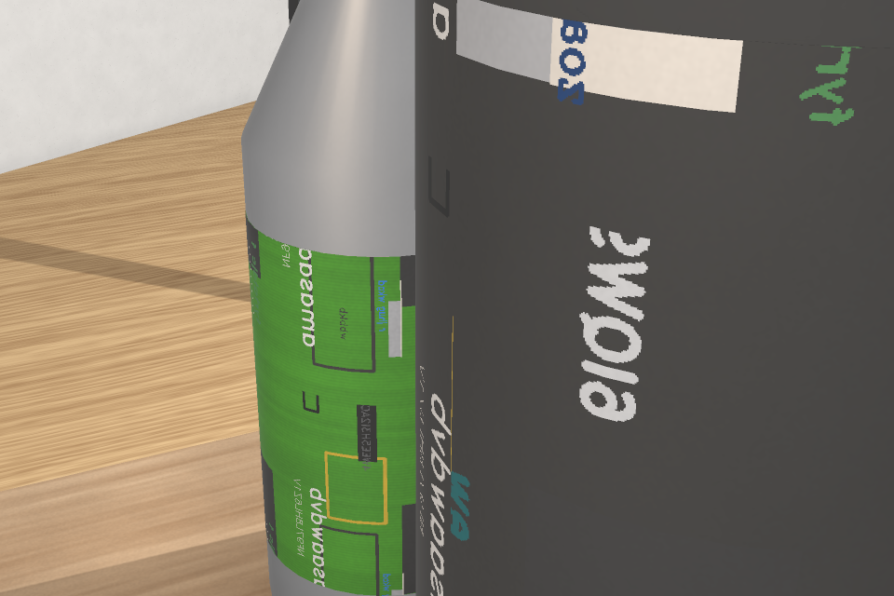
The camera sees the point at [296, 576] at a depth of 26.0 centimeters.
Comparing the point at [141, 200] with the point at [108, 296], the nearer to the camera is the point at [108, 296].
The distance from the camera to the point at [834, 14] is 10.1 centimeters.
The distance separating the point at [730, 345] and the point at [834, 14] is roughly 3.2 centimeters.
